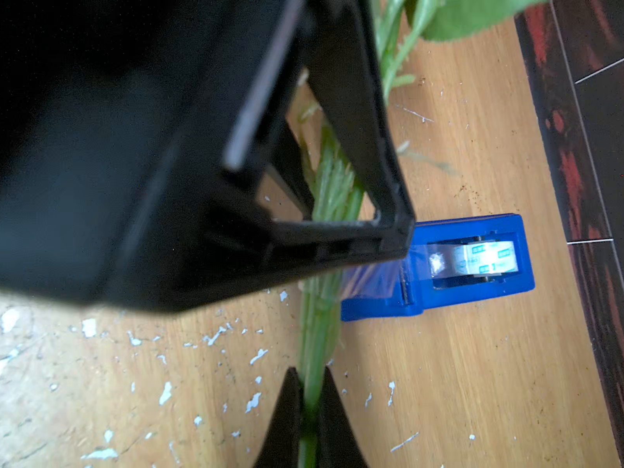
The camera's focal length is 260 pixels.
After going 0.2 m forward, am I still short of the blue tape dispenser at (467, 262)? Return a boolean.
false
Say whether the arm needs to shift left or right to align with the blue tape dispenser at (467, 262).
right
